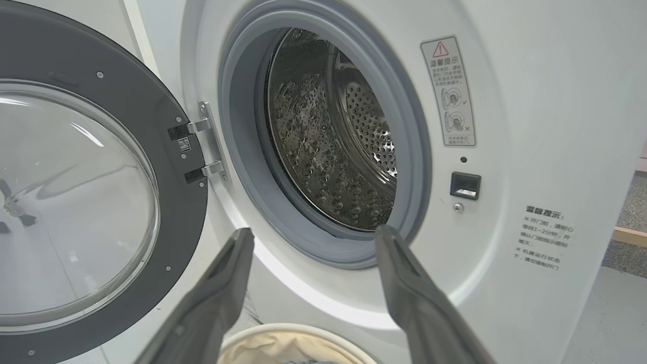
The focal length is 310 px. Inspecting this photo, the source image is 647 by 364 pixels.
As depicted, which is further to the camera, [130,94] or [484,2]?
[130,94]

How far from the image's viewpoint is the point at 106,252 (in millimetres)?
428

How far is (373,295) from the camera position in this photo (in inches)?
15.83

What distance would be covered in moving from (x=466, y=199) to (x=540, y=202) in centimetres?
6.1

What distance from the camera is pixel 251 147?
1.632 feet

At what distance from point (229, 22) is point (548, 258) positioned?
404mm

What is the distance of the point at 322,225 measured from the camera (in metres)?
0.505

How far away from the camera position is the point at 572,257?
211 mm

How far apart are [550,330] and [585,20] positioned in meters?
0.221

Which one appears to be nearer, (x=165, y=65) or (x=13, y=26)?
(x=13, y=26)

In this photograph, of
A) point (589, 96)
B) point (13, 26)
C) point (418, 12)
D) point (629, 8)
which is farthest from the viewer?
point (13, 26)

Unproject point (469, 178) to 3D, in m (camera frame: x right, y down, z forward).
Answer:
(0.119, -0.002, 0.255)

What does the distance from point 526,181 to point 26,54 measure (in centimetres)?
50.2

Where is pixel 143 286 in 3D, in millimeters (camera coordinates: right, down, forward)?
(-284, 165, 471)

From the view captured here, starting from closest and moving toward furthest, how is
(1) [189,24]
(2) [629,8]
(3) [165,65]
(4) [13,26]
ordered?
(2) [629,8], (4) [13,26], (1) [189,24], (3) [165,65]

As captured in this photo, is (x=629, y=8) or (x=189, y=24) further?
(x=189, y=24)

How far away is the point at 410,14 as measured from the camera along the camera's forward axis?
0.236 m

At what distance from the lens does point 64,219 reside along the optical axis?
388 mm

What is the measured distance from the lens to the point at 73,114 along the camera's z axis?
0.366 m

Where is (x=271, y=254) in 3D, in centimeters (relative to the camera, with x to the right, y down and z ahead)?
(-9.2, 12.6, 53.5)

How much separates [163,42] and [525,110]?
47.1cm

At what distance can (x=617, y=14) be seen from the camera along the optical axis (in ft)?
0.506

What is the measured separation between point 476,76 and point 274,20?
215 millimetres
